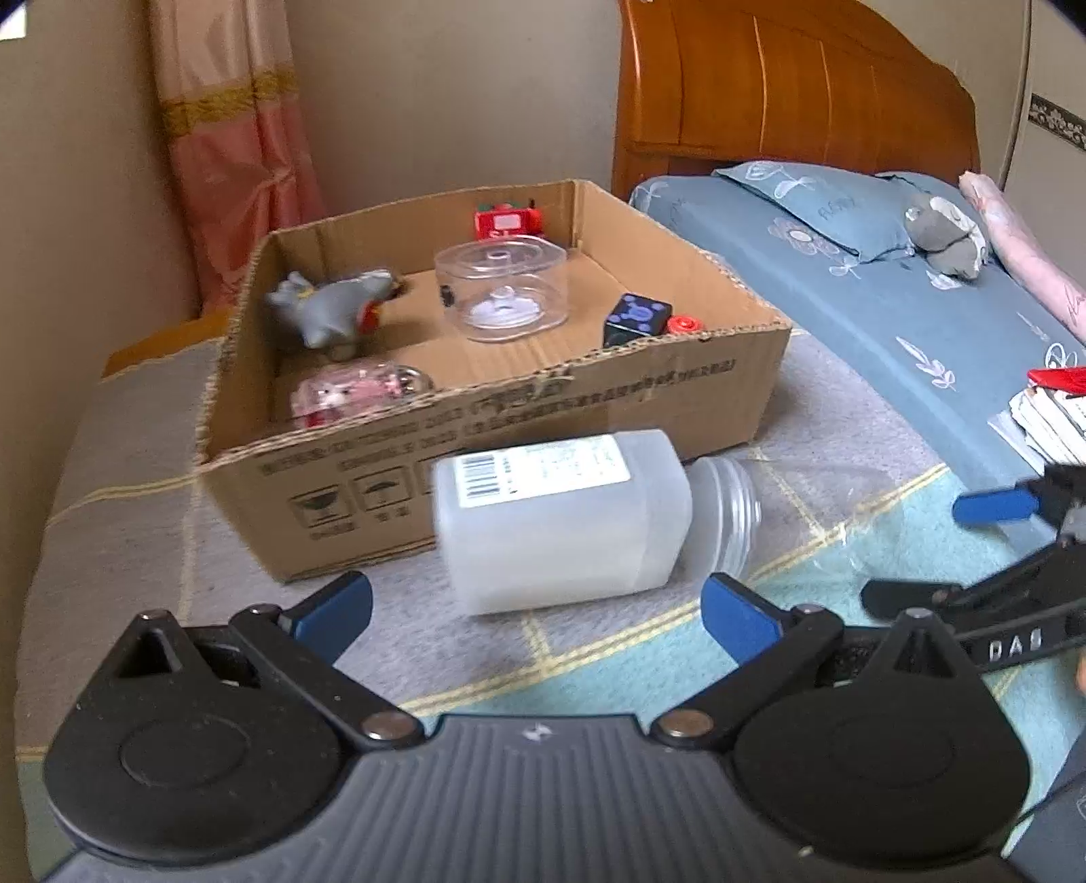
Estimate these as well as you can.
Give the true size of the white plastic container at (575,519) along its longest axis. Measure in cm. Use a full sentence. At full length, the white plastic container at (575,519) measures close to 8.6 centimeters.
